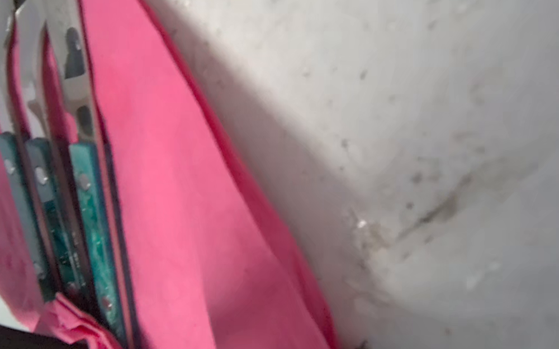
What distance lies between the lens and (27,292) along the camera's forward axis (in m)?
0.196

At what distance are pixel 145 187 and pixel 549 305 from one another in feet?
0.344

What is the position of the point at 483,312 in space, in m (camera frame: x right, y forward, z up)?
(0.041, 0.079, -0.026)

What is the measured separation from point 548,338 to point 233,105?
7.9 cm

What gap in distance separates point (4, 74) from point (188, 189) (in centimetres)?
9.2

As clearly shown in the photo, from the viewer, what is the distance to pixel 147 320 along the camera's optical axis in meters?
0.141

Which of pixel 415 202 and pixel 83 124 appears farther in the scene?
pixel 83 124

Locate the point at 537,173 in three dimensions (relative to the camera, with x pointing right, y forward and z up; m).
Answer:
(0.044, 0.067, 0.000)

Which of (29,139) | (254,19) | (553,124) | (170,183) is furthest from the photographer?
(29,139)

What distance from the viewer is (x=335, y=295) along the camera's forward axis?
97mm

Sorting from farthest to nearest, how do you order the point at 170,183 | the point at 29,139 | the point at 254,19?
the point at 29,139 > the point at 170,183 > the point at 254,19

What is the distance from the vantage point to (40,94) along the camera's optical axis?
126 millimetres

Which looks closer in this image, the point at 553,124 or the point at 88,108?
the point at 553,124

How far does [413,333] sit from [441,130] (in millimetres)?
45

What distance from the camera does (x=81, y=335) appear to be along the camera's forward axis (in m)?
0.147

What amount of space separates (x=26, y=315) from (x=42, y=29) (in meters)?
0.157

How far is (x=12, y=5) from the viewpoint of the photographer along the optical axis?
12.4 centimetres

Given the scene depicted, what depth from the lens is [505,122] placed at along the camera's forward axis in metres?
0.066

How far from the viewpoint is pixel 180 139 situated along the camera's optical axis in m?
0.101

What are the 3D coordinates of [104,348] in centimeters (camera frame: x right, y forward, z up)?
(-6.8, 14.6, -6.3)

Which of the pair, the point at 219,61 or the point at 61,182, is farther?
the point at 61,182

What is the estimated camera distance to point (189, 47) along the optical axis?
0.312 feet

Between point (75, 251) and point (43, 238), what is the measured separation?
1.05 inches
